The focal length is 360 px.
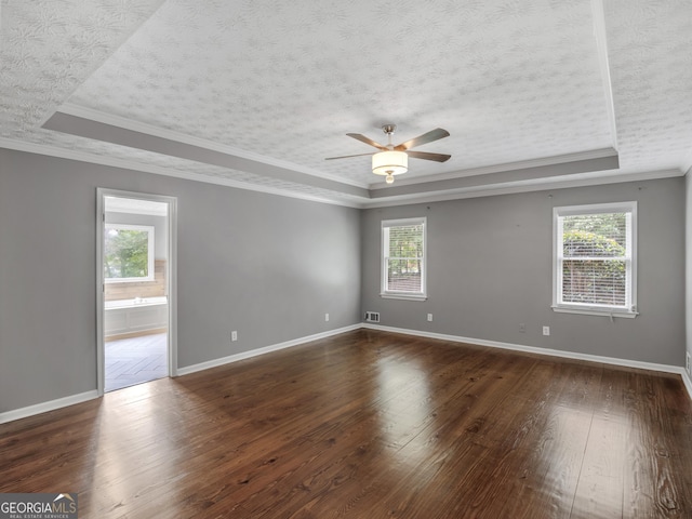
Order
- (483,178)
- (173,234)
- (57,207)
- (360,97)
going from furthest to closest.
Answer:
(483,178)
(173,234)
(57,207)
(360,97)

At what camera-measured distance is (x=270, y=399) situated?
3666 millimetres

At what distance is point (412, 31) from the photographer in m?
2.03

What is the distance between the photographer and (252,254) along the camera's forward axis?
207 inches

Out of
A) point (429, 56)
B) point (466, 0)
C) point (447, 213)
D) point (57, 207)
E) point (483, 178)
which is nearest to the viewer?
point (466, 0)

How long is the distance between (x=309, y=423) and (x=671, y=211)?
16.2 ft

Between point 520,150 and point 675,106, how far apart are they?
1872mm

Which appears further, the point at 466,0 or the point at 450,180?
the point at 450,180

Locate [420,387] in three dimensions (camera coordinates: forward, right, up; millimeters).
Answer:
(3975, 814, -1408)

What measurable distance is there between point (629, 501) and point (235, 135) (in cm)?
424

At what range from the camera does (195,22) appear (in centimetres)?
192

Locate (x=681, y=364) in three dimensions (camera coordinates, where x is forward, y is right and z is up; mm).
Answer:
(4387, 4071, -1278)

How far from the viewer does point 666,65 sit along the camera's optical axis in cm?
195

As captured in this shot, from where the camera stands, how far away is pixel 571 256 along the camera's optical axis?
5109mm

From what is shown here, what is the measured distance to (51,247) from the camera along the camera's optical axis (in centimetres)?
344

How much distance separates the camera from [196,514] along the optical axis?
6.59 feet

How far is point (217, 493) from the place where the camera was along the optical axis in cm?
219

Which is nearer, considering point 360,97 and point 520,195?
point 360,97

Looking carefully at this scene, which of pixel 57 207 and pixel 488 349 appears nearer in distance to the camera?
pixel 57 207

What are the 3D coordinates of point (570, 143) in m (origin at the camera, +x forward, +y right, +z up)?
(4.01, 2.49, 1.29)

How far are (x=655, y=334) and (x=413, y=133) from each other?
3.99 m

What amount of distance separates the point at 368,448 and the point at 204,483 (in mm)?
1144

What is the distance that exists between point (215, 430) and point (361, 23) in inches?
122
